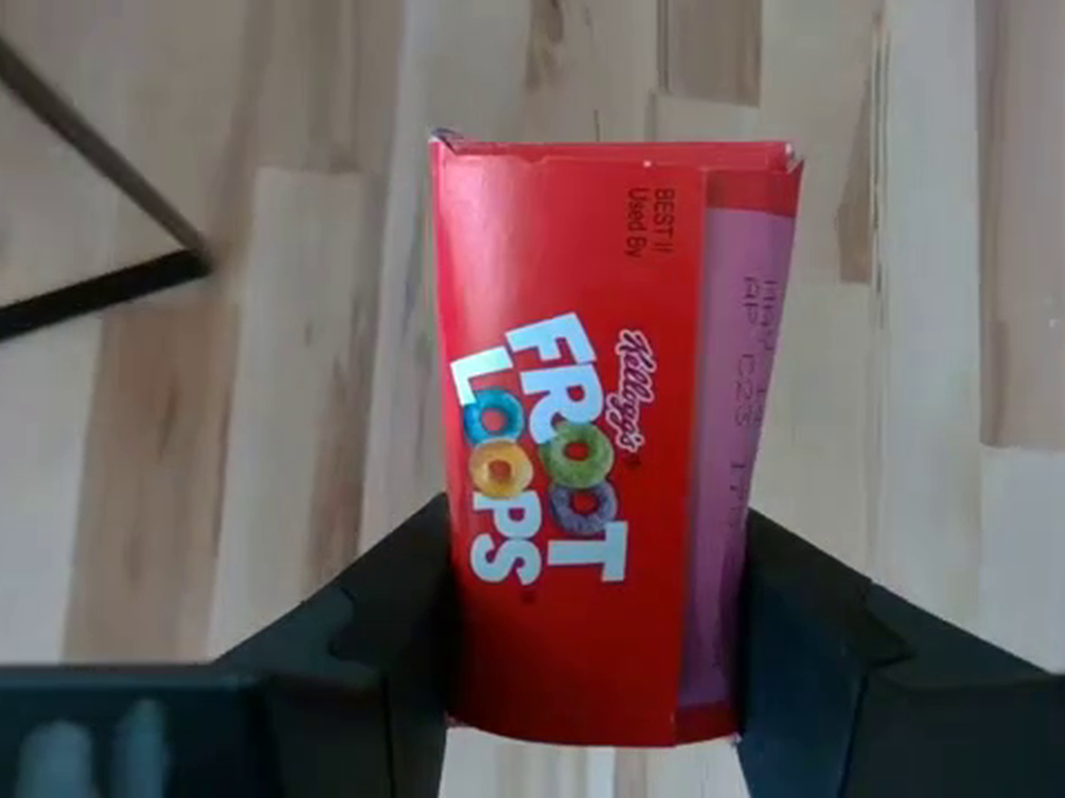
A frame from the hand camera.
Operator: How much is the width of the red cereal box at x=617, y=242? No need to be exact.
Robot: About 3 cm
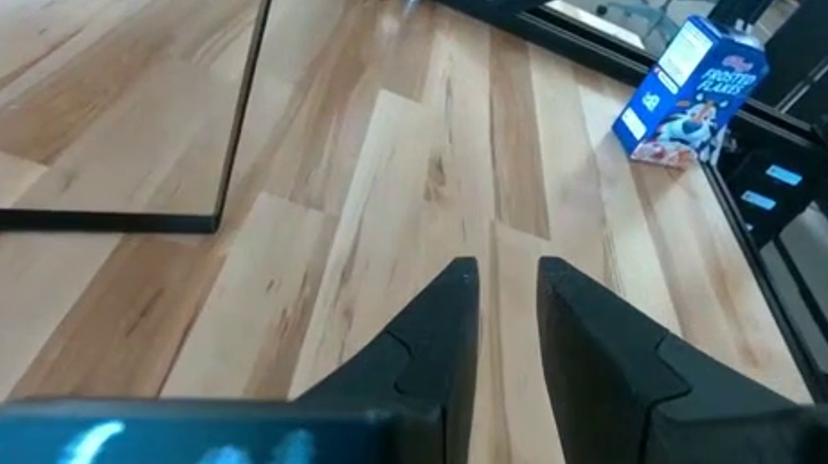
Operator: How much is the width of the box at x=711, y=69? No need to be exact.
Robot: About 8 cm
